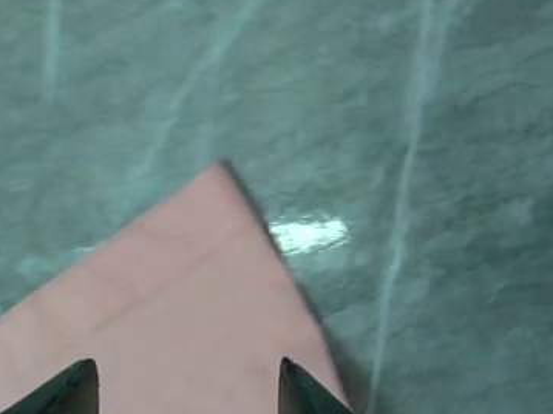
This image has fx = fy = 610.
Question: How far to go forward till I'm level with the cloth located at (186, 306)?
[1] 119 millimeters
[2] 72 millimeters
[3] 196 millimeters
[4] 43 millimeters
Answer: 2

